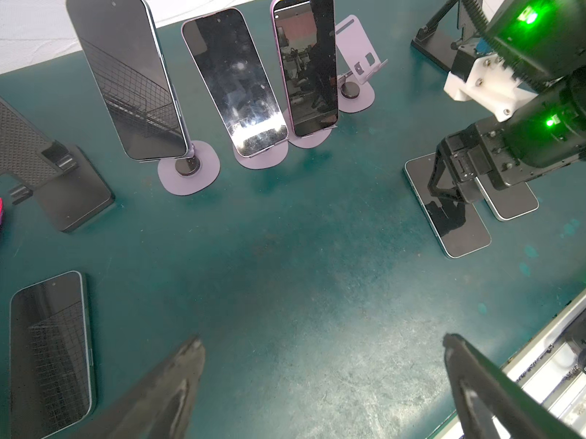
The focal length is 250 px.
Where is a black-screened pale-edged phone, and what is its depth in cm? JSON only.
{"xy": [303, 19], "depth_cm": 26.3}
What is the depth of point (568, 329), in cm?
30.7
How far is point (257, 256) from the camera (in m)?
0.320
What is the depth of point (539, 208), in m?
0.370
